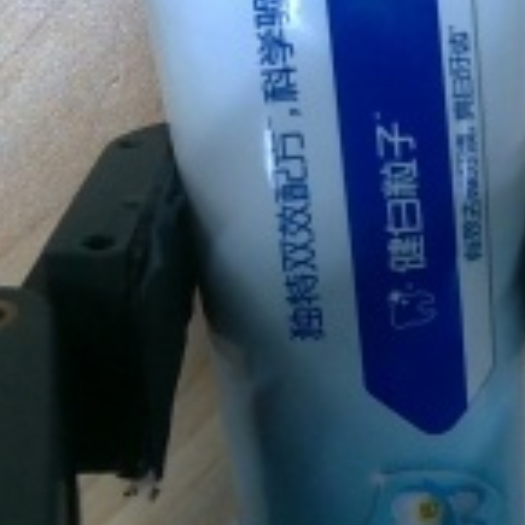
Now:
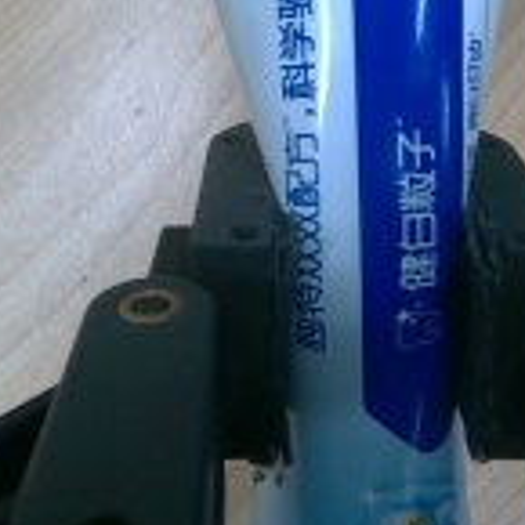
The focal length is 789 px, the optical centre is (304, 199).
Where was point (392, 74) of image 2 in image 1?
moved
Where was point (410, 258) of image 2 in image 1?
moved
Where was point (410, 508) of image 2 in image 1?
moved
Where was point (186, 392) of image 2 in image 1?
on the gripper
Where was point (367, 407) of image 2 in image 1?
moved
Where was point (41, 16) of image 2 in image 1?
out of view
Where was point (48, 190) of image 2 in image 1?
out of view
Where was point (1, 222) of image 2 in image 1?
out of view
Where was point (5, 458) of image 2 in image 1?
on the gripper
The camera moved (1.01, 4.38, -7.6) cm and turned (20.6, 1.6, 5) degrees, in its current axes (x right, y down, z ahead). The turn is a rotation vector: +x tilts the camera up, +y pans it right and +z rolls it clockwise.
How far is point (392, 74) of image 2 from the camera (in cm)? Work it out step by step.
Match in image 1: it moved, so can't triangulate
Depth by eye ≈ 7.9 cm
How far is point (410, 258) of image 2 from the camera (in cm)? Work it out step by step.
Match in image 1: it moved, so can't triangulate
Depth by eye ≈ 8.3 cm
